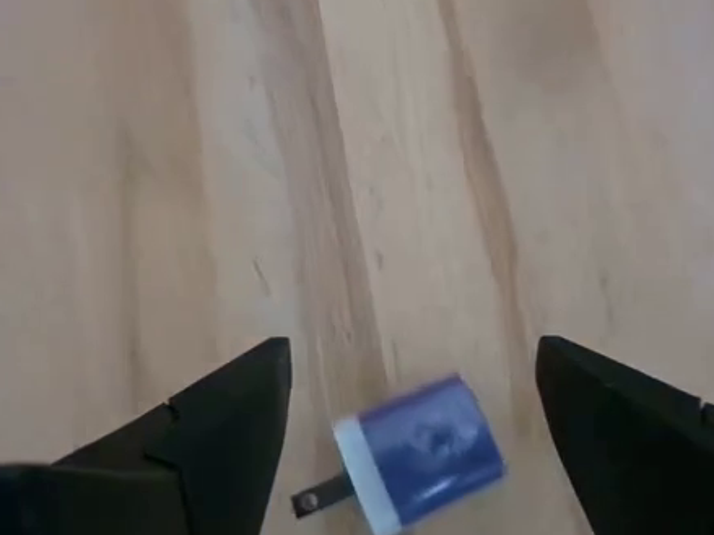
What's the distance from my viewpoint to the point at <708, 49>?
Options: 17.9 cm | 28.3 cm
17.9 cm

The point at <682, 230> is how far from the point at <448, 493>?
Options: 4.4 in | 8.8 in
4.4 in

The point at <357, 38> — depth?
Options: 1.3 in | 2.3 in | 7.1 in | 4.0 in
7.1 in

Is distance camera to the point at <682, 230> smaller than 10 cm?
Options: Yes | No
No

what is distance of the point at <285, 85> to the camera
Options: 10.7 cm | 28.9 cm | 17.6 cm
17.6 cm

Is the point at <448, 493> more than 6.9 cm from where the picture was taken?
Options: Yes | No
Yes

